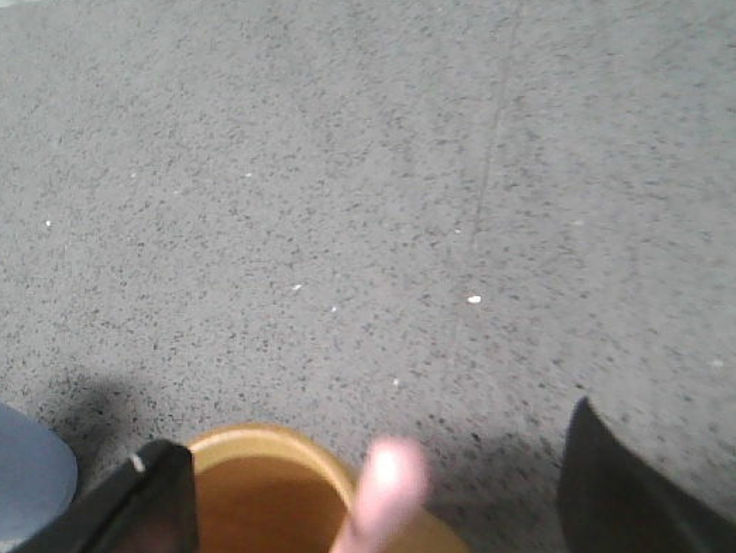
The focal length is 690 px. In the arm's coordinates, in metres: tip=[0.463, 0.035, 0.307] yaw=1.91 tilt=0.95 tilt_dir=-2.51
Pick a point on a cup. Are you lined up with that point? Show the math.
Cup: pixel (274, 494)
Going straight down, the gripper lands at: (377, 484)
Gap right in the image: about -0.074 m
Gap up in the image: about 0.029 m
Image right, in the arm's axes = (cos(yaw), sin(yaw)) = (cos(1.91), sin(1.91)) = (-0.333, 0.943)
Image up, in the arm's axes = (-sin(yaw), cos(yaw)) = (-0.943, -0.333)
Move = gap right * image right + gap up * image up = -0.074 * (-0.333, 0.943) + 0.029 * (-0.943, -0.333) = (-0.003, -0.079) m
New position = tip + move = (0.463, 0.035) + (-0.003, -0.079) = (0.460, -0.044) m
Length of the move = sqrt((-0.003)^2 + (-0.079)^2) = 0.079 m
Lined up (within 0.02 m)? 0.079 >= 0.02, so no
